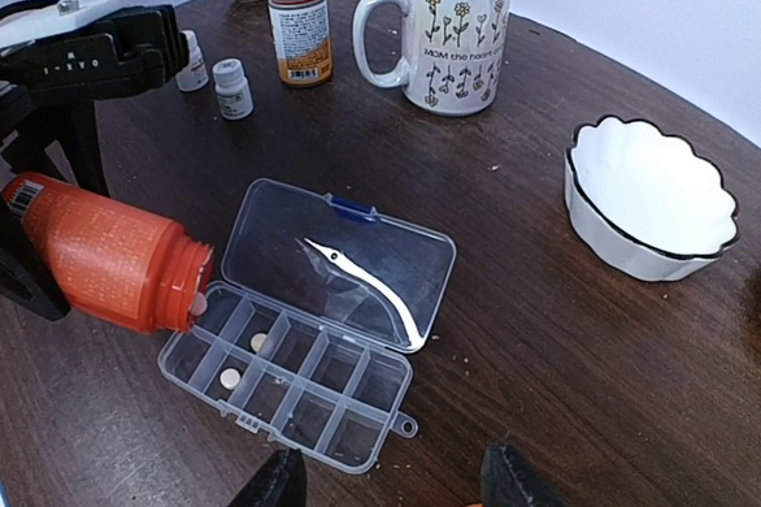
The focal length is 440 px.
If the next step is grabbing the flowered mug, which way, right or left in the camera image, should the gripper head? right
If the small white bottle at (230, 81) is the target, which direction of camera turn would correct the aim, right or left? left
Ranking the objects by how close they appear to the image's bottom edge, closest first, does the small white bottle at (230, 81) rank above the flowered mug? yes
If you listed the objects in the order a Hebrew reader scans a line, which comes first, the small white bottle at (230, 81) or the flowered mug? the flowered mug
